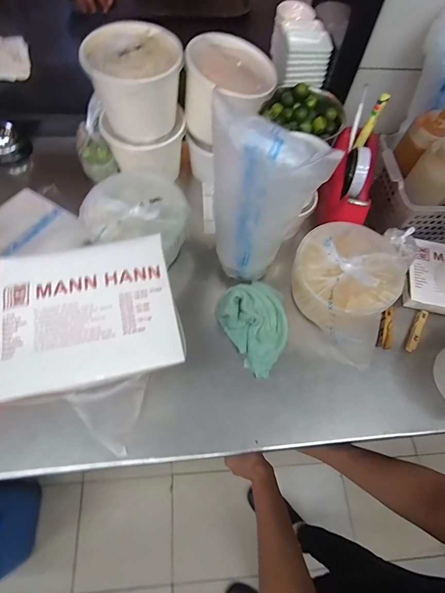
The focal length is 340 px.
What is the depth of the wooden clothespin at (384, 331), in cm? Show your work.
Edges: (389, 308), (386, 349)
Actual size ≈ 6.4 cm
Size in pixels = √((389 - 386)² + (349 - 308)²) = 41 px
Depth = focal length · actual size / size in pixels = 340 · 6.4 / 41 = 53.1 cm
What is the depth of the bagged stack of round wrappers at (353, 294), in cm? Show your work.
Edges: (358, 224), (358, 367)
Actual size ≈ 21.5 cm
Size in pixels = 367 - 224 = 143 px
Depth = focal length · actual size / size in pixels = 340 · 21.5 / 143 = 51.1 cm
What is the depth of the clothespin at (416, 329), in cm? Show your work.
Edges: (423, 310), (408, 352)
Actual size ≈ 7.0 cm
Size in pixels = √((423 - 408)² + (352 - 310)²) = 45 px
Depth = focal length · actual size / size in pixels = 340 · 7.0 / 45 = 52.9 cm
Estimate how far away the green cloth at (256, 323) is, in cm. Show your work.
Edges: (256, 281), (256, 378)
Actual size ≈ 14.3 cm
Size in pixels = 378 - 281 = 97 px
Depth = focal length · actual size / size in pixels = 340 · 14.3 / 97 = 50.1 cm
